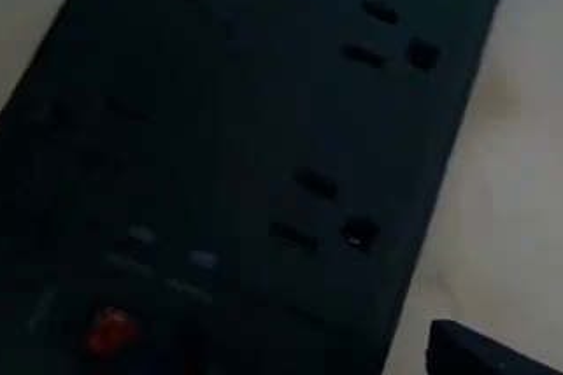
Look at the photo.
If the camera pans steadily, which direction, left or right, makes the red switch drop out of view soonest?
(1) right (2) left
1
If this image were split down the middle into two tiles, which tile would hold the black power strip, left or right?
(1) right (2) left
2
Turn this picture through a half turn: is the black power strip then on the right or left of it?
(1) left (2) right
2
